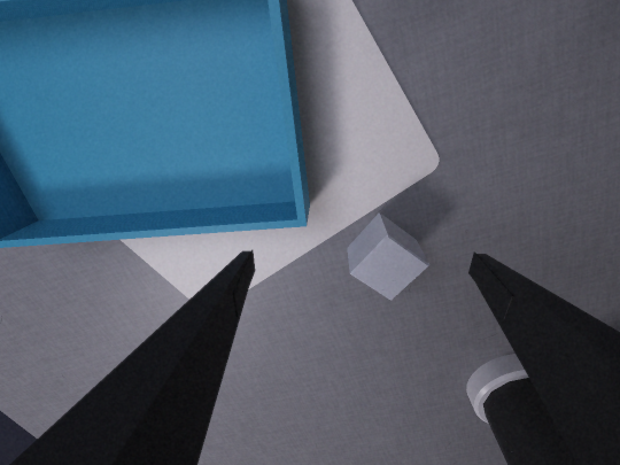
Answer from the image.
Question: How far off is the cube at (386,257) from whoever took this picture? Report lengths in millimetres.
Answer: 202 millimetres

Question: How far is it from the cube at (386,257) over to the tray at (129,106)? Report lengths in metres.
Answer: 0.20 metres

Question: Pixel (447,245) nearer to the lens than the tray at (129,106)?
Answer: no

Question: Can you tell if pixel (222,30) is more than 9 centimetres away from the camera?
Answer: yes

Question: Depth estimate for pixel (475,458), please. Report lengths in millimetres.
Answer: 370 millimetres

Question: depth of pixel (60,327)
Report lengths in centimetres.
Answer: 30 centimetres

